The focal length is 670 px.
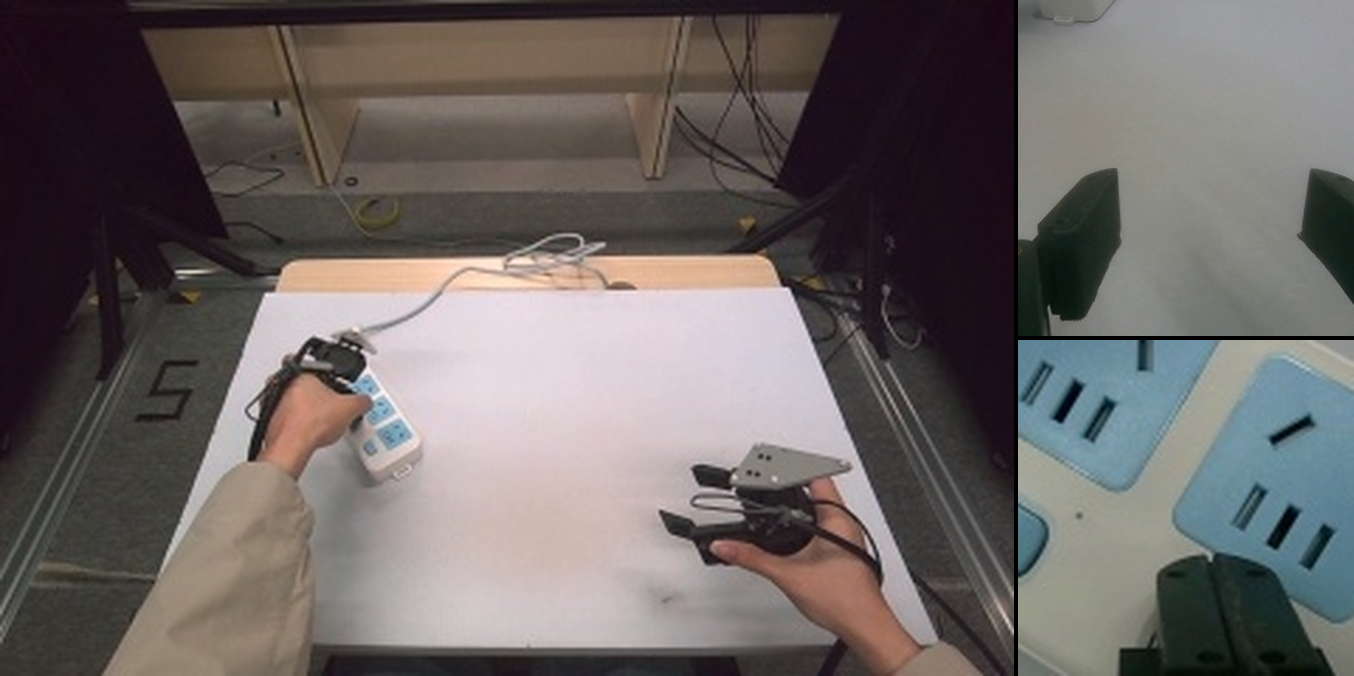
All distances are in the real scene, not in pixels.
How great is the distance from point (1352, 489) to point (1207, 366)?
0.032 metres

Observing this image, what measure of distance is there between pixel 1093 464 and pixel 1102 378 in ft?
0.049

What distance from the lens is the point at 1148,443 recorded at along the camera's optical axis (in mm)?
114

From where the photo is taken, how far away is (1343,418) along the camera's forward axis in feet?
0.368

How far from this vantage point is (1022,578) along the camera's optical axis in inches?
4.42

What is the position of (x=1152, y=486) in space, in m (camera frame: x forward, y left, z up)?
(0.113, 0.006, 0.003)

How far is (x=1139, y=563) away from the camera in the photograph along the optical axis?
111 mm

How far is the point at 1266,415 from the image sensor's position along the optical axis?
0.113 meters

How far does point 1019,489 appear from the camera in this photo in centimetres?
11.4

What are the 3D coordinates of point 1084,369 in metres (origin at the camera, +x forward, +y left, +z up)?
(0.116, 0.017, 0.023)

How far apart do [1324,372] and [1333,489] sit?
2.0cm

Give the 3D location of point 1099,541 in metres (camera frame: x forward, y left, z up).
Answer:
(0.112, 0.015, -0.006)

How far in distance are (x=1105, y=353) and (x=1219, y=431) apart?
0.078 feet

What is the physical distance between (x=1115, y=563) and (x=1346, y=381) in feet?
0.160

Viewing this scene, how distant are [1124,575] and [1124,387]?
3.2 centimetres

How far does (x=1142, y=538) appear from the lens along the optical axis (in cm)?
11.2

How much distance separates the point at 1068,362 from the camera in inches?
4.57

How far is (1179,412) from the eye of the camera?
11.4 cm
